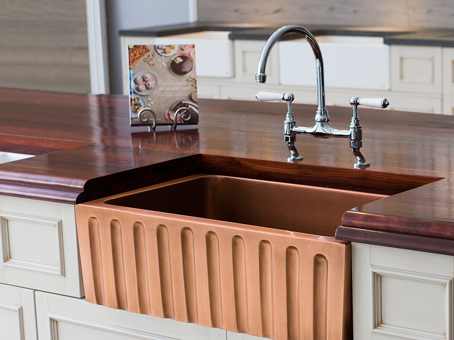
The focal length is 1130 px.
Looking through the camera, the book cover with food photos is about 3.33 m away.
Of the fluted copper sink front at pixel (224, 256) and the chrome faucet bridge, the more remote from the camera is the chrome faucet bridge.
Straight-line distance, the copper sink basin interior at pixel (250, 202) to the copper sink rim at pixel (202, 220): 0.48 m.
